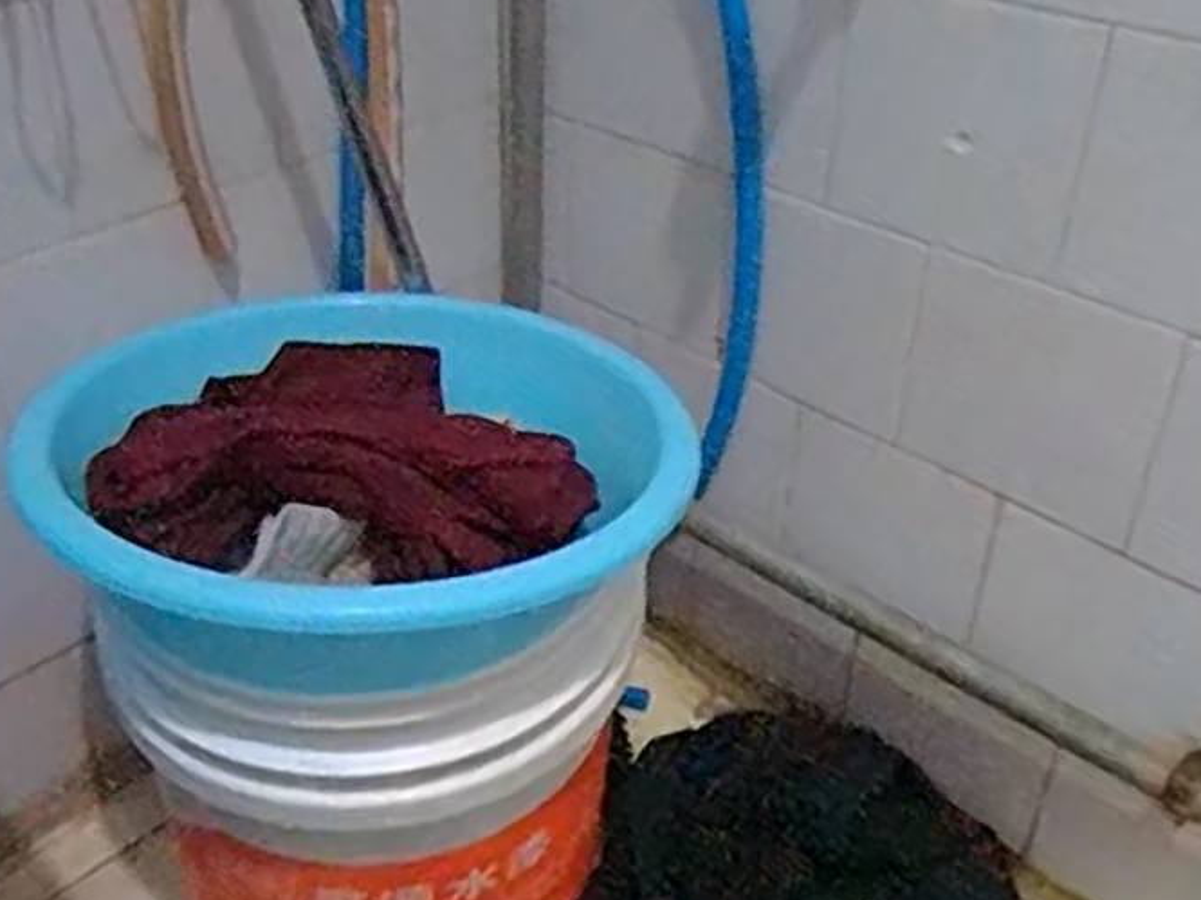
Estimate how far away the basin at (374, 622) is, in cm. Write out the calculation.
Edge pixels: (9, 496), (700, 447)
Real size: about 36.4 cm
Apparent size = sqrt((700 - 9)^2 + (496 - 447)^2) = 693 px
Focal length: about 1230 px
Distance from the camera = focal length * real size / apparent size = 1230 * 36.4 / 693 = 64.6 cm
